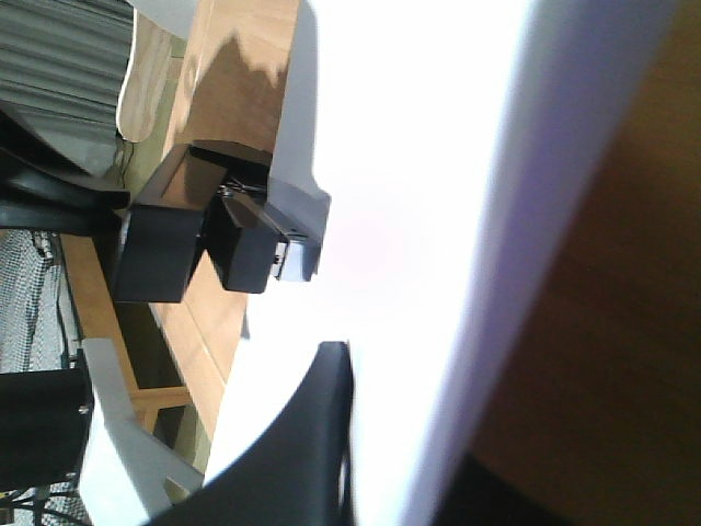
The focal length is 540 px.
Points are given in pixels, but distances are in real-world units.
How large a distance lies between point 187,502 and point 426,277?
4.1 centimetres

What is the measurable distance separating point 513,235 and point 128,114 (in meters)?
0.835

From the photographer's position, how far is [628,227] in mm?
122

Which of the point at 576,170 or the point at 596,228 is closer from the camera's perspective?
the point at 576,170

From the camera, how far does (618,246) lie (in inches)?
4.87

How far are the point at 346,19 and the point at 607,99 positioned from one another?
0.082 meters

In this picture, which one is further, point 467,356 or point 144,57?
point 144,57

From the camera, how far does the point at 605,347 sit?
0.124m

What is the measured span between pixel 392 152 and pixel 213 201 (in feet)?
0.359

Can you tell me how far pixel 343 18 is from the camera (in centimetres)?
15.8

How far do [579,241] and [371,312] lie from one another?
0.063 meters

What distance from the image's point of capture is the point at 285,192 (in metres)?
0.218

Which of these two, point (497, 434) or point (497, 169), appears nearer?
point (497, 169)

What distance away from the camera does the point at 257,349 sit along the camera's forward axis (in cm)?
23.1

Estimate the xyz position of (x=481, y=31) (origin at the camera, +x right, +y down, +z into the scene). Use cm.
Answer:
(1.8, -2.9, 7.5)

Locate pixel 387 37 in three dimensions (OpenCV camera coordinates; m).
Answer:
(0.008, -0.044, 0.118)

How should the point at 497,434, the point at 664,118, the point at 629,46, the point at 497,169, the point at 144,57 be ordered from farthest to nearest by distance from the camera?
the point at 144,57 → the point at 497,434 → the point at 664,118 → the point at 629,46 → the point at 497,169

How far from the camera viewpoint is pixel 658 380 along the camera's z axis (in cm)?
11.5

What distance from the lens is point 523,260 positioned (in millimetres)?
101

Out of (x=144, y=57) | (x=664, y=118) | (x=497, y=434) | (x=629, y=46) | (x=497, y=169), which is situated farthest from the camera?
(x=144, y=57)

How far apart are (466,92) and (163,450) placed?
406 millimetres

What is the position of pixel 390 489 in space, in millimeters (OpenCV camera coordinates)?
(5, 32, 71)

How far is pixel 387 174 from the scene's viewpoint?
100mm
